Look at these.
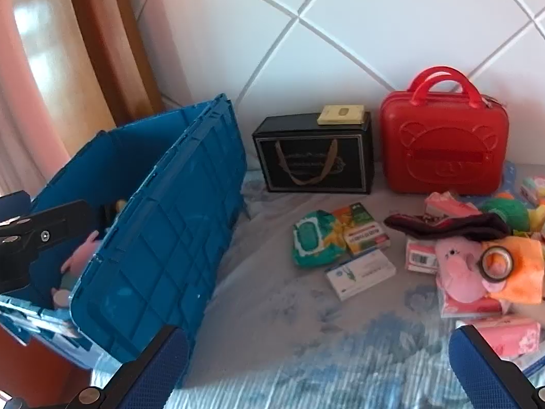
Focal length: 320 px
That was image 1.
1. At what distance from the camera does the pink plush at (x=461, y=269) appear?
~44.4 centimetres
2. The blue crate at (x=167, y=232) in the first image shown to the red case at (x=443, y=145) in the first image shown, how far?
~57.0 centimetres
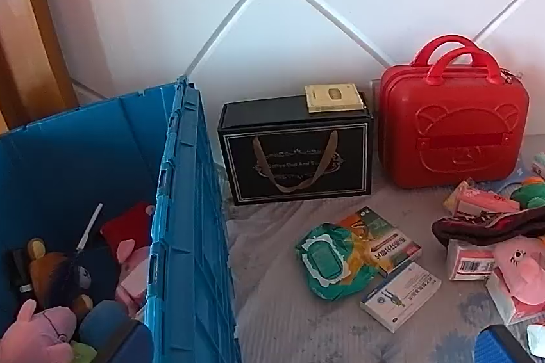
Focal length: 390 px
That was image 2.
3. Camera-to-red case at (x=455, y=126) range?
~69.1 centimetres
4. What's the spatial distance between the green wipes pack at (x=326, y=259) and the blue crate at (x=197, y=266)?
~33.4 centimetres
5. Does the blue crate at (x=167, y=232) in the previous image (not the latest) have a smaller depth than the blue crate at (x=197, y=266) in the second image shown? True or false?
false
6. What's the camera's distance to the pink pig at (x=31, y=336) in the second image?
~36.8 centimetres
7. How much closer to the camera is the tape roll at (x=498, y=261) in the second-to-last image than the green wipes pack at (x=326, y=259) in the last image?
20.5 centimetres
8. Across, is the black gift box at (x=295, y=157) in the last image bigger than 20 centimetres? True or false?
true
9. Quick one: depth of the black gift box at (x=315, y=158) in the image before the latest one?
~74.4 centimetres
